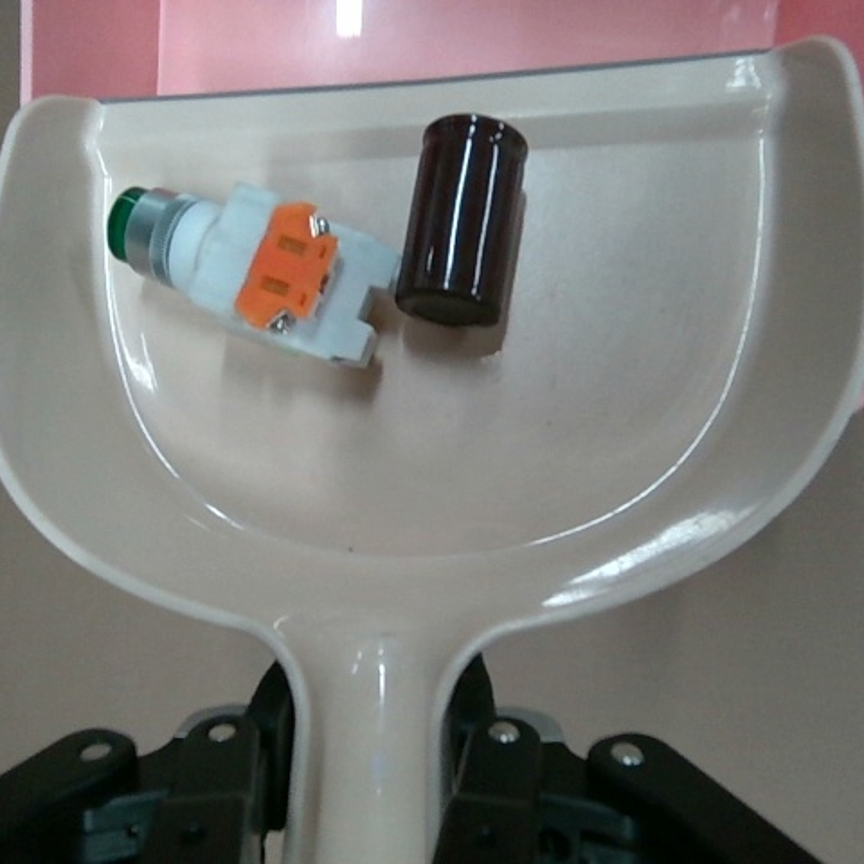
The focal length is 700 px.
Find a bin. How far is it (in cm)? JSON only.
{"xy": [256, 40], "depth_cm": 33.8}
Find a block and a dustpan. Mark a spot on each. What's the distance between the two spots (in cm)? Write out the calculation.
Block: at (463, 220), depth: about 18.5 cm
Dustpan: at (562, 468), depth: about 19.4 cm
Offset across the image: about 7.2 cm
Depth offset = 19.4 - 18.5 = 0.9 cm
Straight-line distance = sqrt(offset across the image^2 + depth offset^2) = sqrt(7.2^2 + 0.9^2) = 7.3 cm
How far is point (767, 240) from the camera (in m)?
0.191
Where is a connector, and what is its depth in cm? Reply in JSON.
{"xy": [247, 270], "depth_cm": 19.2}
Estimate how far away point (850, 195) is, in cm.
17.0
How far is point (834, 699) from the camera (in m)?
0.369
